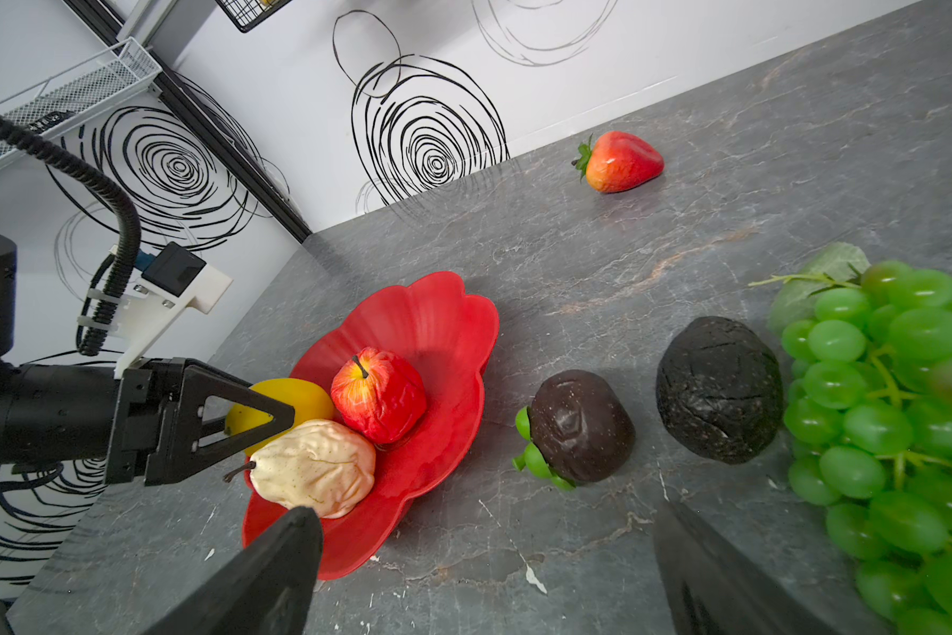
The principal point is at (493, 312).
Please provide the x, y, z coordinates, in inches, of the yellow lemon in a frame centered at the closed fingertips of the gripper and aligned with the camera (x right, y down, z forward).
(-6.4, 0.5, 8.7)
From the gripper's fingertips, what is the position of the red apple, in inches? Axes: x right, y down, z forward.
(-3.2, 0.2, 7.1)
